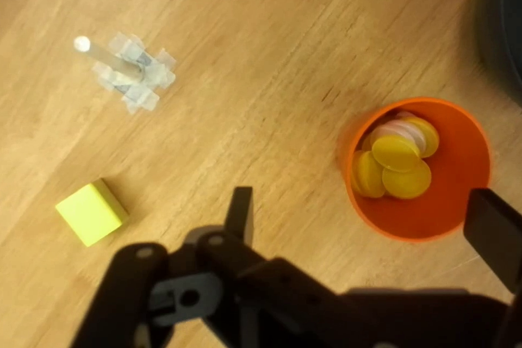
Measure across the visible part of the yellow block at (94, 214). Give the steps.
Actual size: about 3.5 cm
Opposite edges: (76, 190), (108, 234)
Size in the image = sqrt((108 - 76)^2 + (234 - 190)^2) = 54 px
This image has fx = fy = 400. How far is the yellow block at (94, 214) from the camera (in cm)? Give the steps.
Distance from the camera = focal length * actual size / size in the image = 400 * 3.5 / 54 = 25.9 cm
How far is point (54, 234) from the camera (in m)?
0.288
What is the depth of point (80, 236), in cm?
26.1
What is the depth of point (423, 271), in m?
0.305
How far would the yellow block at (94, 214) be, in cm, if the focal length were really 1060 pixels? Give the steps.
Distance from the camera = focal length * actual size / size in the image = 1060 * 3.5 / 54 = 68.7 cm
